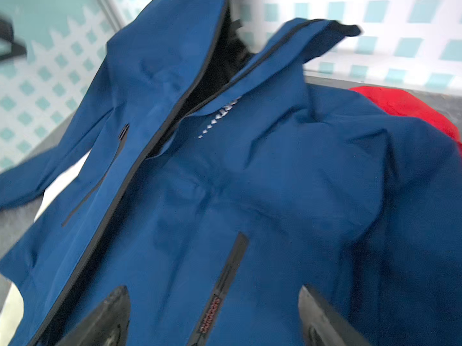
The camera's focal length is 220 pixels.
* **offset from gripper axis to the zipper located at x=169, y=126:** left by 5.6cm, up by 2.6cm
* **the jacket located at x=246, y=172 lateral displacement from the fingertips:** right by 3.8cm
* **the jacket located at x=246, y=172 approach depth from the jaw tips:** 18.8cm
